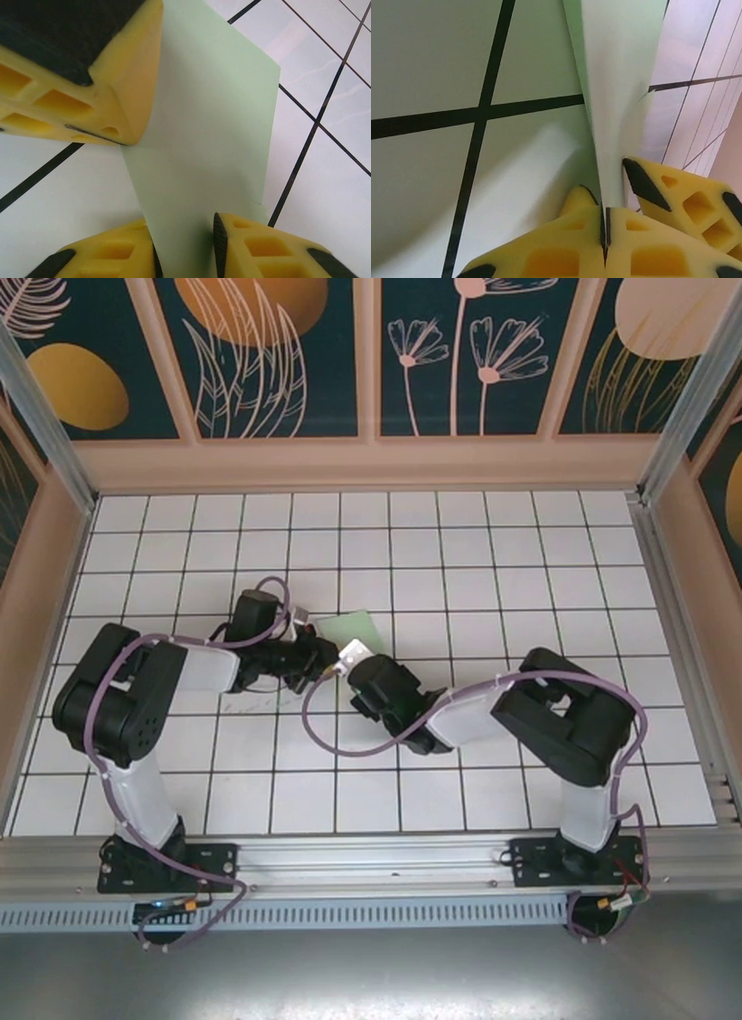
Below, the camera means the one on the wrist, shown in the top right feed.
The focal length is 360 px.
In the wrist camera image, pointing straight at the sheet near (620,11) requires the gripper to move up.
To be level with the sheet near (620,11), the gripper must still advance 6 cm.
